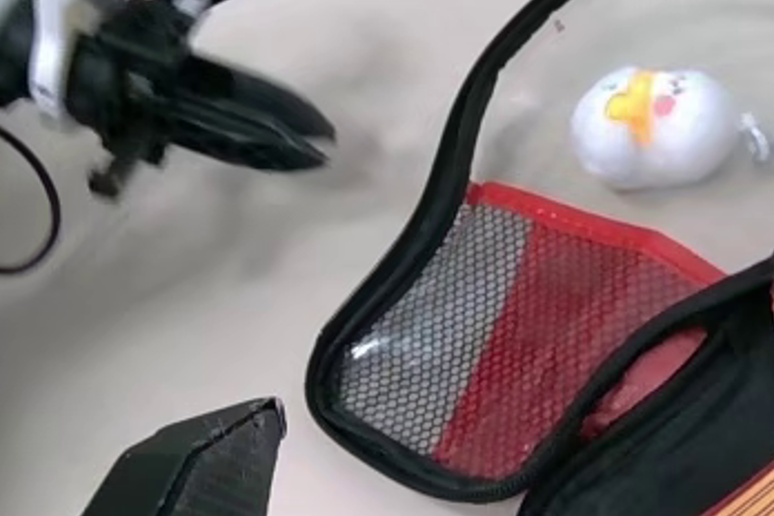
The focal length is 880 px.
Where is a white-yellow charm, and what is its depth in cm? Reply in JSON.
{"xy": [650, 130], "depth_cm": 33.0}
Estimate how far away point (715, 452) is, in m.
0.254
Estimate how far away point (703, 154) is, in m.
0.327
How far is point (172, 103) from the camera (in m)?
0.381
